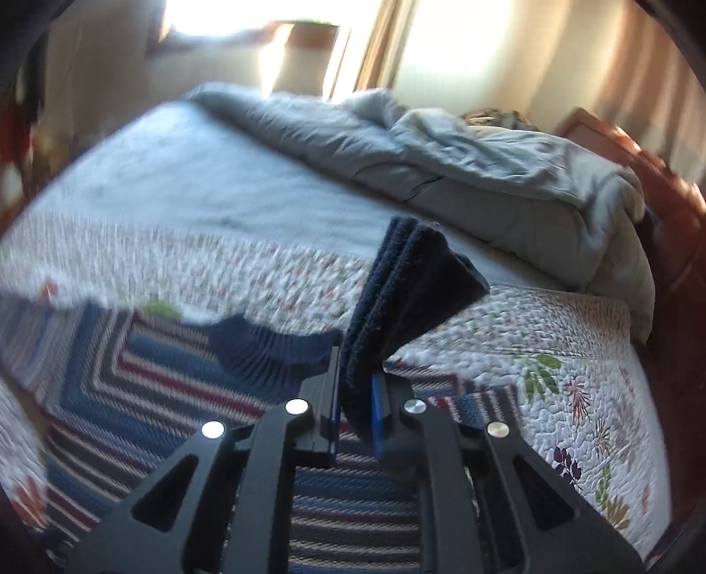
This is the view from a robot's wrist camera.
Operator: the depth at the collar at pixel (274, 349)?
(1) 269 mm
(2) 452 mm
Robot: (1)
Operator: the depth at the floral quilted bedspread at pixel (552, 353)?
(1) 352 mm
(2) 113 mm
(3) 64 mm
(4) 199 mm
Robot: (1)
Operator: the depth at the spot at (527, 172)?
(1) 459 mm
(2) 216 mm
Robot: (1)
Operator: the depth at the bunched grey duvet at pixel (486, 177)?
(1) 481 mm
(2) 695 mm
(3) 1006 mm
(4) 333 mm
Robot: (1)
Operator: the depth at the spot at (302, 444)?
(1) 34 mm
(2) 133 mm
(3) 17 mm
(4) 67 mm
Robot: (4)
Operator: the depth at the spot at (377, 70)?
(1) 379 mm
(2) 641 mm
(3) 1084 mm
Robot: (3)
